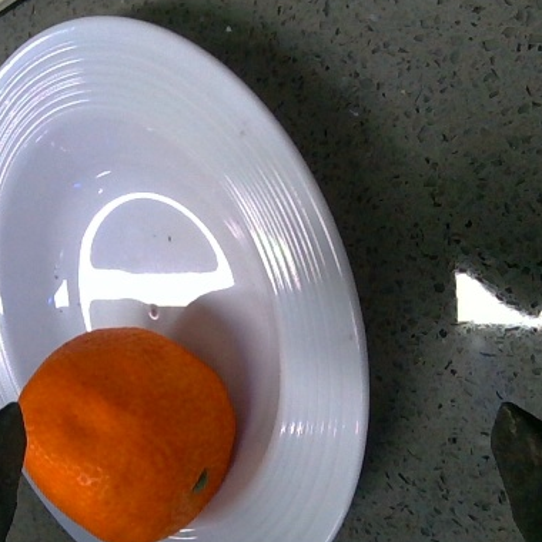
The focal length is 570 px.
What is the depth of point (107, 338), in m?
0.195
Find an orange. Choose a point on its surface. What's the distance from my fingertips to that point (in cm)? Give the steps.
Where the fingertips would meet: at (245, 418), depth ≈ 10.0 cm
Orange: at (129, 415), depth ≈ 17.0 cm
Forward = object depth - fingertip depth = 17.0 - 10.0 = 7.0 cm
Right of the fingertips ≈ -2.9 cm
Down from the fingertips ≈ 1.5 cm
Distance = sqrt(forward^2 + right^2 + down^2) = sqrt(7.0^2 + (-2.9)^2 + 1.5^2) = 7.7 cm
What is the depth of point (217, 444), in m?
0.188
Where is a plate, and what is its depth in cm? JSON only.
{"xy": [134, 191], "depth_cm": 22.3}
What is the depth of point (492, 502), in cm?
16.3
